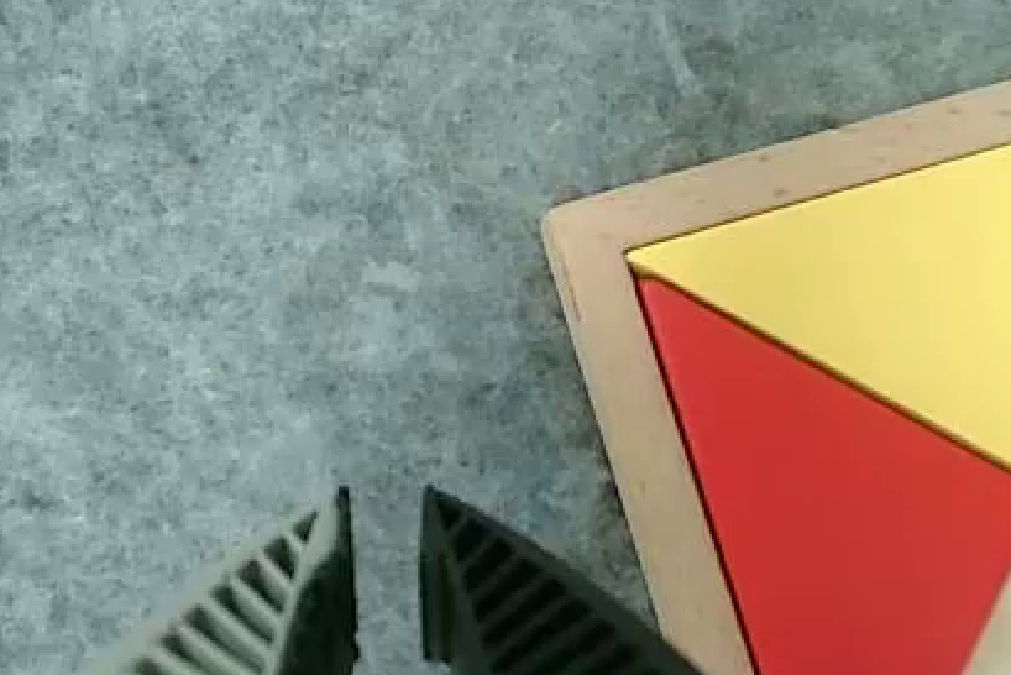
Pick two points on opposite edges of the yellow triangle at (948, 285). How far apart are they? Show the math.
Real size ≈ 4.6 cm
Edge pixels: (917, 172), (997, 458)
Size in the image = √((997 - 917)² + (458 - 172)²) = 297 px
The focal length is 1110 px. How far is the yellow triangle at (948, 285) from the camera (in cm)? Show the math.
Distance = focal length × real size / size in the image = 1110 × 4.6 / 297 = 17.2 cm
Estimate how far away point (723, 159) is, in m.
0.180
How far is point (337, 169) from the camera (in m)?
0.179
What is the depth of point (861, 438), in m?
0.168
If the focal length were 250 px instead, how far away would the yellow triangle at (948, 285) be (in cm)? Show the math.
Distance = focal length × real size / size in the image = 250 × 4.6 / 297 = 3.9 cm
